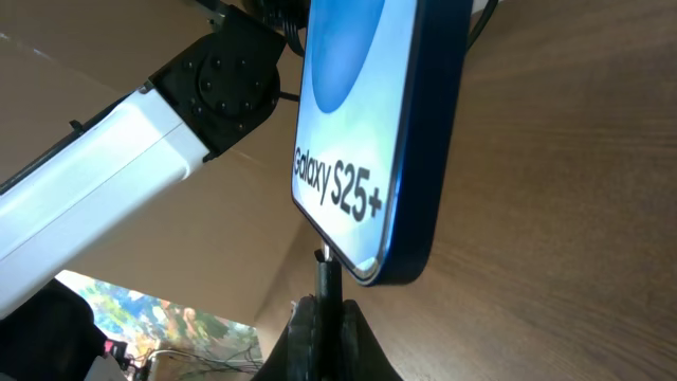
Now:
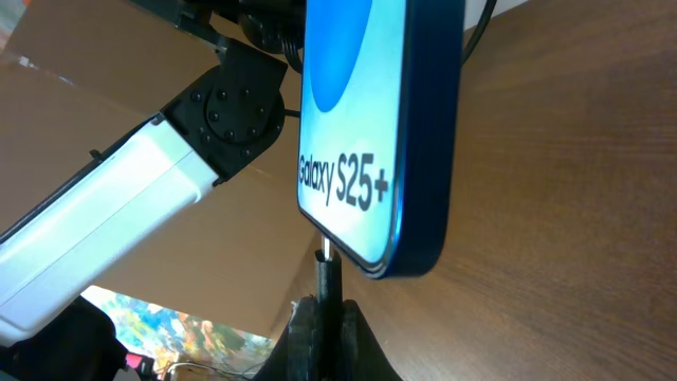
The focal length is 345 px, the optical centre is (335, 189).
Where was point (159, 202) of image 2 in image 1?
[140, 183]
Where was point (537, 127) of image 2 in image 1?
[535, 118]
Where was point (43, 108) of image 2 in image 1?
[15, 83]
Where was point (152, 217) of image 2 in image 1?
[133, 199]
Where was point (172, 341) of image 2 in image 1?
[154, 328]
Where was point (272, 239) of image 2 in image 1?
[258, 227]
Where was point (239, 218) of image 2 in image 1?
[225, 205]
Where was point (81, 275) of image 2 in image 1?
[52, 261]
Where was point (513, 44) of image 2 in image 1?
[511, 34]
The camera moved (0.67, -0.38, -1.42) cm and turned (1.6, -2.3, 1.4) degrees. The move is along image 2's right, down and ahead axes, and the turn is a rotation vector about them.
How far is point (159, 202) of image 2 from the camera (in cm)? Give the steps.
Match in image 1: (140, 183)
Lens distortion: small
With the camera's turn undone = (140, 183) rotated by (-1.6, 2.3, -1.4) degrees = (158, 197)
Parallax in y = 197 - 202 = -5 px, too small to triangulate
Depth ≈ 22.2 cm
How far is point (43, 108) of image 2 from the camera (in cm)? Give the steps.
Match in image 1: (15, 83)
Lens distortion: small
With the camera's turn undone = (15, 83) rotated by (-1.6, 2.3, -1.4) degrees = (40, 104)
Parallax in y = 104 - 108 = -4 px, too small to triangulate
Depth ≈ 73.6 cm
